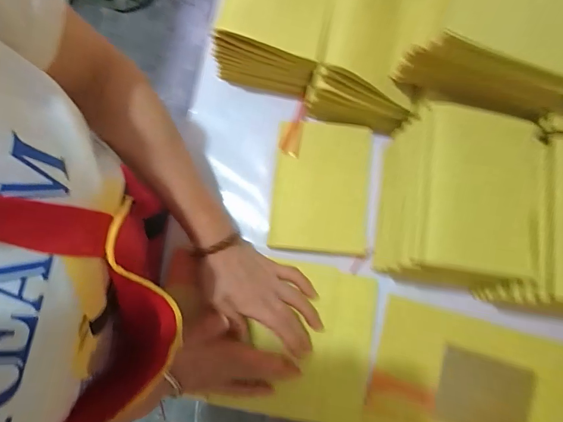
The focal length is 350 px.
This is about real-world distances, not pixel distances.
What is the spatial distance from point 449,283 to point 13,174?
0.420 m

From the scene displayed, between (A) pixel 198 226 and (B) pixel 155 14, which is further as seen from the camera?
(B) pixel 155 14

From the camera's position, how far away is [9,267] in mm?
161

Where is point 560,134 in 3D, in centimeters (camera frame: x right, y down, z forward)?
(27.8, -7.6, 35.0)

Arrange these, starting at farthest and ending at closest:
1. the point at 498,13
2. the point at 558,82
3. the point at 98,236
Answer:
the point at 498,13 > the point at 558,82 > the point at 98,236

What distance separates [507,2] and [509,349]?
15.29 inches

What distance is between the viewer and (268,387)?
0.357m

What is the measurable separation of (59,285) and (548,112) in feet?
1.464

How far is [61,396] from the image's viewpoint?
0.596 ft

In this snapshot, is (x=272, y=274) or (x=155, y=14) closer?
(x=272, y=274)

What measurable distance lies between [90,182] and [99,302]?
0.228ft

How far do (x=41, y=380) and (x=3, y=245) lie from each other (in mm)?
68

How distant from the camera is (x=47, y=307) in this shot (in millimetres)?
173

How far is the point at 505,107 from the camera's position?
376 millimetres

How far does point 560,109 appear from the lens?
1.146 ft

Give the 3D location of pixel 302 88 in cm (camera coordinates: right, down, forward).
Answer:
(2.6, -15.5, 44.7)

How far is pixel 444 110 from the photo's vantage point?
36.4 centimetres

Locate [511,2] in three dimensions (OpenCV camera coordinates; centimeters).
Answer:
(24.9, -22.7, 38.1)

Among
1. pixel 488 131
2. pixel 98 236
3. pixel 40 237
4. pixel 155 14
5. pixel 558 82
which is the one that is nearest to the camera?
pixel 40 237

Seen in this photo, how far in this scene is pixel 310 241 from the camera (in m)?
0.415

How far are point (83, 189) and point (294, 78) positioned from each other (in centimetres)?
30.6

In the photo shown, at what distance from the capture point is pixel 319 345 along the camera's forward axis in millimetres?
380

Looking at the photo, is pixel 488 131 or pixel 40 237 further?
pixel 488 131
